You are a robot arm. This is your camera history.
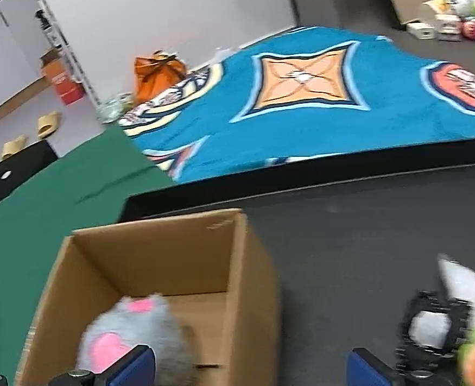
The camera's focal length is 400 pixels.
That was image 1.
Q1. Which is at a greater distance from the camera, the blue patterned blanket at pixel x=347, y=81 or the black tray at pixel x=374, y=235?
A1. the blue patterned blanket

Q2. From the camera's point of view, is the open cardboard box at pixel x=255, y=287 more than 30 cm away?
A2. no

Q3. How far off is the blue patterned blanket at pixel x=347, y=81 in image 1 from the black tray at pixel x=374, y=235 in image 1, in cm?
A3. 27.0 cm

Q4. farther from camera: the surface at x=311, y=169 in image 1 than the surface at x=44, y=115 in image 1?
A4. no

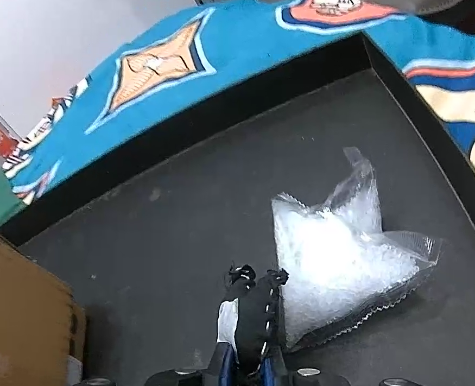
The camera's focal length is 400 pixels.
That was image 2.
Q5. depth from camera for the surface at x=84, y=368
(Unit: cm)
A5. 22.5 cm

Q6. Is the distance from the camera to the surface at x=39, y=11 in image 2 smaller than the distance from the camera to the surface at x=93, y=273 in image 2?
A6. no

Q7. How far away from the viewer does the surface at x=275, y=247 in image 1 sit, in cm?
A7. 35.9 cm

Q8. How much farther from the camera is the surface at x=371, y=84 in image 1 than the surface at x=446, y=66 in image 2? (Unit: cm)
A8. 25.6 cm

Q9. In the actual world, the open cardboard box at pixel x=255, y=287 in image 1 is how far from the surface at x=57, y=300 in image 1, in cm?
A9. 14.9 cm

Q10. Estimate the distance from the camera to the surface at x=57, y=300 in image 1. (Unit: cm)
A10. 27.3 cm

